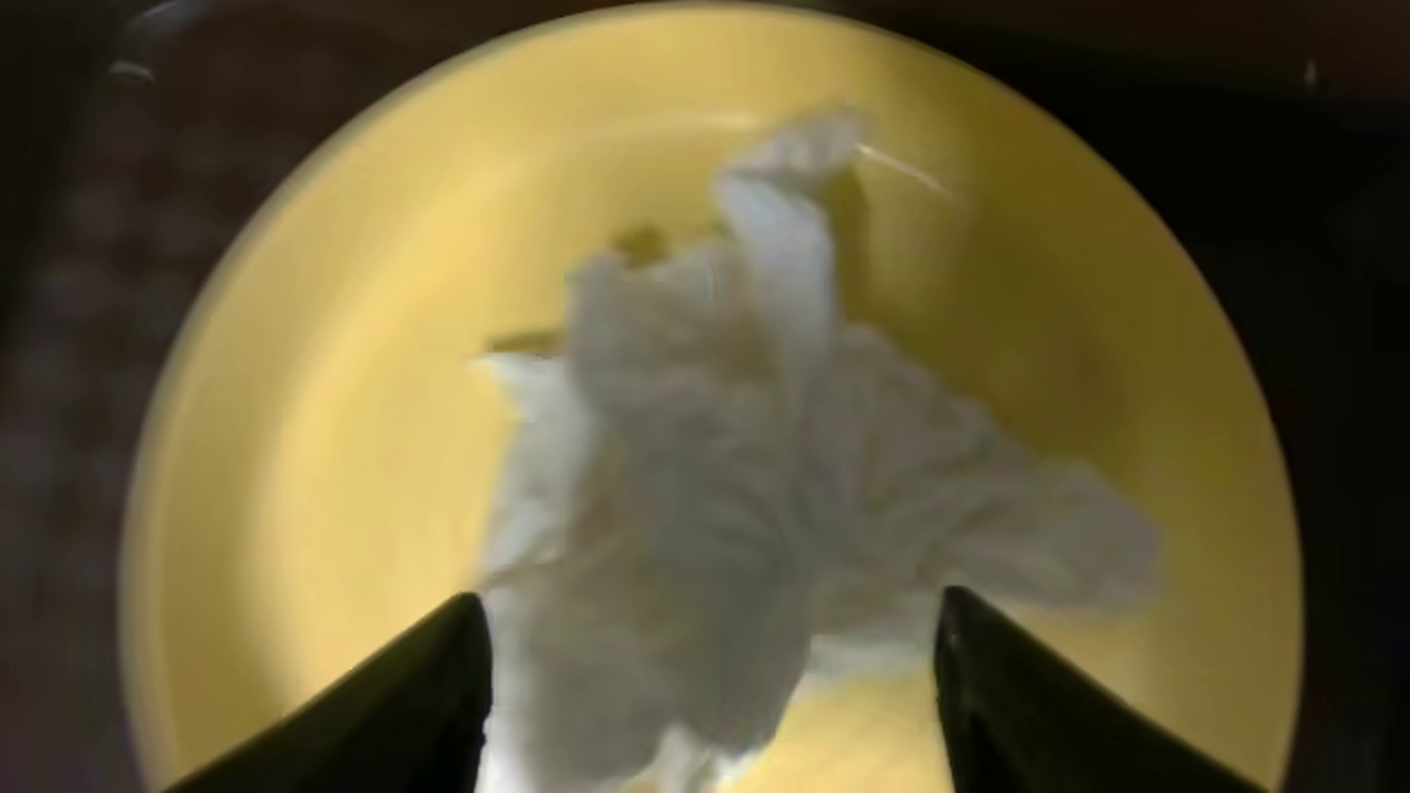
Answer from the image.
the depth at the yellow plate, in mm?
about 138 mm
